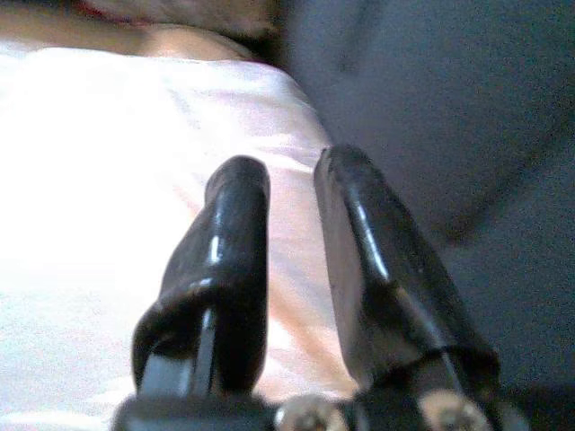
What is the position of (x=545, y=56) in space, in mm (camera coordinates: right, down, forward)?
(134, -82, 187)

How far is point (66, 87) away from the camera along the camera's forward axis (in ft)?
1.170

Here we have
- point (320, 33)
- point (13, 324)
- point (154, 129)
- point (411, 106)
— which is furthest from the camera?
point (320, 33)

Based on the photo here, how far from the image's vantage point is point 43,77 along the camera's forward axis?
1.174 ft

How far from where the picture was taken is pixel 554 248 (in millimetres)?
183

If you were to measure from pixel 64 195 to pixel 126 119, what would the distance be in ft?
0.368

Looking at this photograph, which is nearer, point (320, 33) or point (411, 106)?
point (411, 106)

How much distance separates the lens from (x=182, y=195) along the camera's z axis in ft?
0.939

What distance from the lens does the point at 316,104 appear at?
1.425 ft

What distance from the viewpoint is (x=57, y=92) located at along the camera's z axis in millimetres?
348

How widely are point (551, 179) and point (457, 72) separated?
9.4 cm

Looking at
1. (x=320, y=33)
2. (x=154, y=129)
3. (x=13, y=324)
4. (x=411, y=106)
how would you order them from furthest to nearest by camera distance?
(x=320, y=33), (x=154, y=129), (x=411, y=106), (x=13, y=324)

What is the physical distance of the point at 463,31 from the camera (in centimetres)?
23.3

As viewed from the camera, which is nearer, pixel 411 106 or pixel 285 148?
pixel 411 106

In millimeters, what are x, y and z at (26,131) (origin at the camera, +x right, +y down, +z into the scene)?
(-222, -69, 301)

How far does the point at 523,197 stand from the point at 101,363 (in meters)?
0.249

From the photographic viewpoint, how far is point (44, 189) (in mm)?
260

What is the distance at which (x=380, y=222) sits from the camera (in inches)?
2.49

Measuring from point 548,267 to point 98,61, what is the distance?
455 mm

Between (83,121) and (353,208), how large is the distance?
340 millimetres

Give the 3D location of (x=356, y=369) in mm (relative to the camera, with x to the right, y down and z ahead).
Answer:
(13, 30, 69)

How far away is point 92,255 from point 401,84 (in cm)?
25.9

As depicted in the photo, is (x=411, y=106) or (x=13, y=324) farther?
(x=411, y=106)
